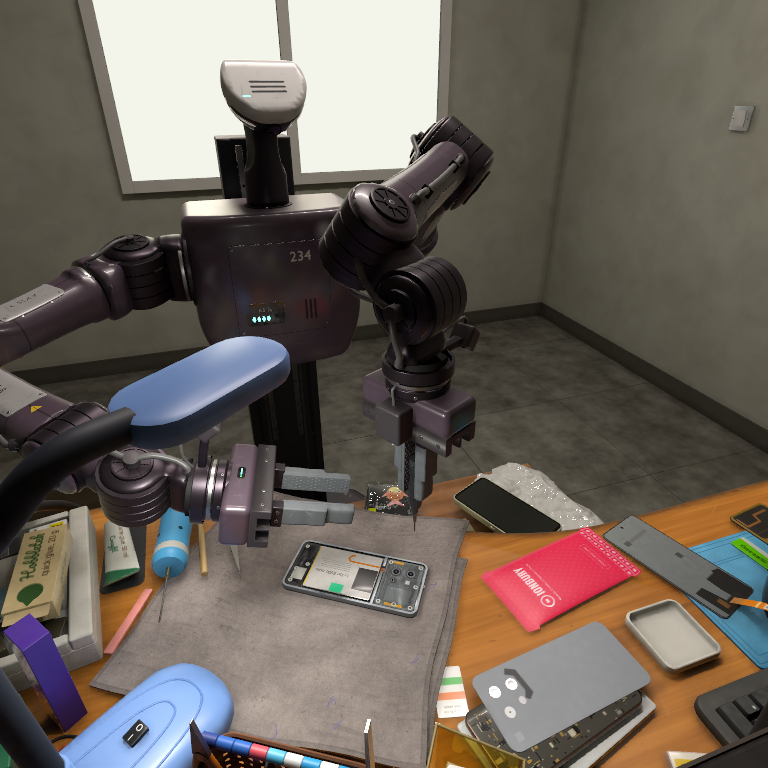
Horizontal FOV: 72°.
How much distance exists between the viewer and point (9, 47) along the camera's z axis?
208.4 centimetres

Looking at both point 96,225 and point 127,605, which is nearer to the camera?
point 127,605

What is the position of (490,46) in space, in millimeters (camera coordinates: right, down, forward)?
(535, -1697, 2645)

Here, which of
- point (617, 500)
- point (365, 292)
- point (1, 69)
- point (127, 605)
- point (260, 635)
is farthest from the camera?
point (365, 292)

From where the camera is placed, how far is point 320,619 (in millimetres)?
583

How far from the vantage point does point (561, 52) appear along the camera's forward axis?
276.8 cm

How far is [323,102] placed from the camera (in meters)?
2.511

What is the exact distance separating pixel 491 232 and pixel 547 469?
1.629 metres

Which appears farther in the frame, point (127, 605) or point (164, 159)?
point (164, 159)

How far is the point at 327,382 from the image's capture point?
105.81 inches

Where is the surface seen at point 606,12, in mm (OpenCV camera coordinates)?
(1083, -1808, 2559)

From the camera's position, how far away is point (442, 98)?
2647mm

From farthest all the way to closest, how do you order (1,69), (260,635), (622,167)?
(622,167), (1,69), (260,635)

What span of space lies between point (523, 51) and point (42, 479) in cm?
313.8

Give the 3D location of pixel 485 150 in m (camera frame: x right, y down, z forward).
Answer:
(0.127, -0.293, 0.660)

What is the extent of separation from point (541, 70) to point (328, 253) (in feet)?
9.553

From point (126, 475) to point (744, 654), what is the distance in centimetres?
64.8

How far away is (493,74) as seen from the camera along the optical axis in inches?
106.71

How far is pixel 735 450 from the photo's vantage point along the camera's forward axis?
2.142 meters

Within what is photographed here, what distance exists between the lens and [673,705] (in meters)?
0.502

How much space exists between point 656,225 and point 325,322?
2.162 m

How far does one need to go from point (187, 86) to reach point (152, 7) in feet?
0.968

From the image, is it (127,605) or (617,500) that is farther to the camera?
(617,500)
